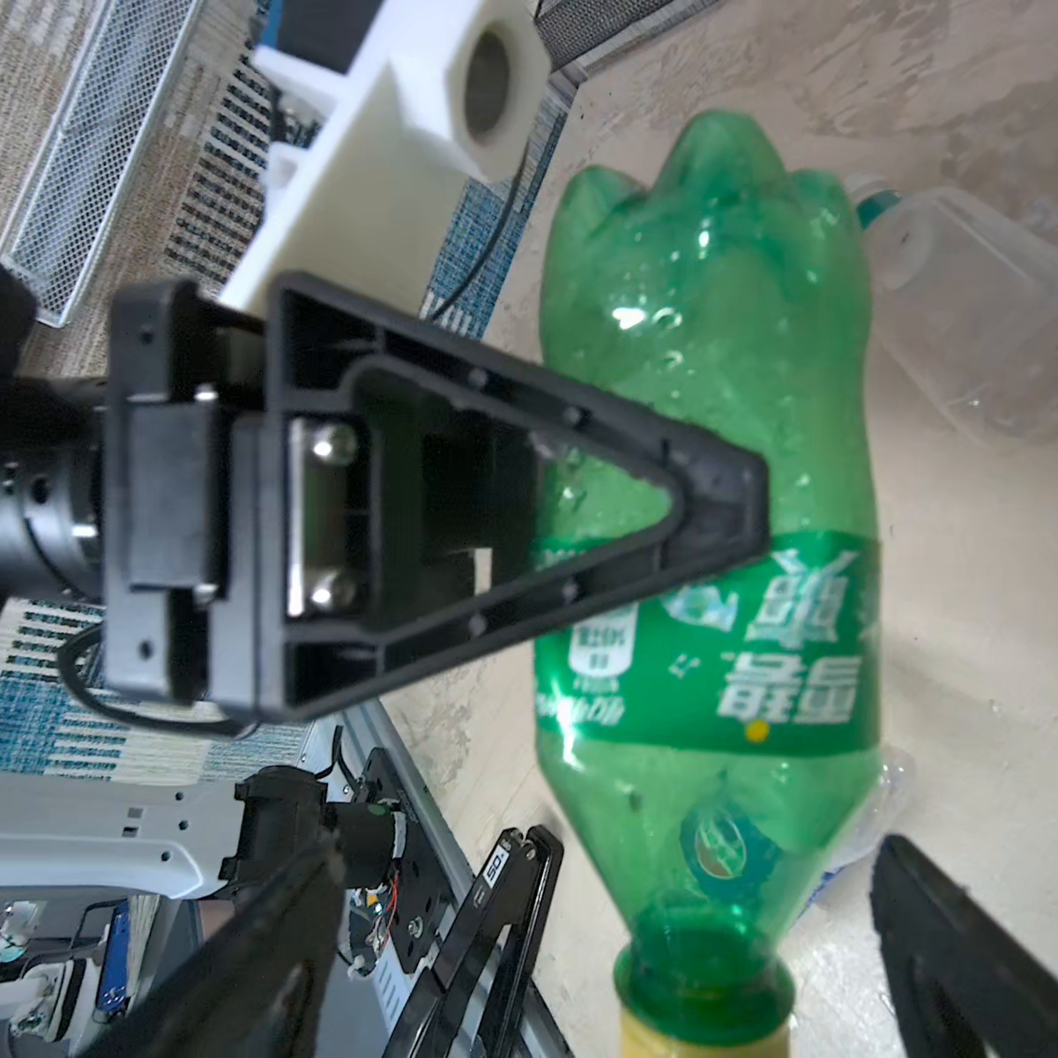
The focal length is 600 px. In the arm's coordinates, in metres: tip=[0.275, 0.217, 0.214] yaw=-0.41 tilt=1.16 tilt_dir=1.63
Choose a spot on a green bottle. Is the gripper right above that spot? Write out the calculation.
Green bottle: at (711, 692)
Spot straight below the gripper: (650, 862)
Offset right in the image ≈ 0.021 m
Offset up in the image ≈ 0.021 m
Image right, in the arm's axes = (cos(yaw), sin(yaw)) = (cos(-0.41), sin(-0.41)) = (0.917, -0.399)
Image up, in the arm's axes = (-sin(yaw), cos(yaw)) = (0.399, 0.917)
Move = offset right × image right + offset up × image up = 0.021 × (0.917, -0.399) + 0.021 × (0.399, 0.917) = (0.028, 0.011) m
New position = tip + move = (0.275, 0.217) + (0.028, 0.011) = (0.303, 0.228) m
Length of the move = √(0.028² + 0.011²) = 0.030 m
Lined up (within 0.02 m)? 0.030 ≥ 0.02, so no
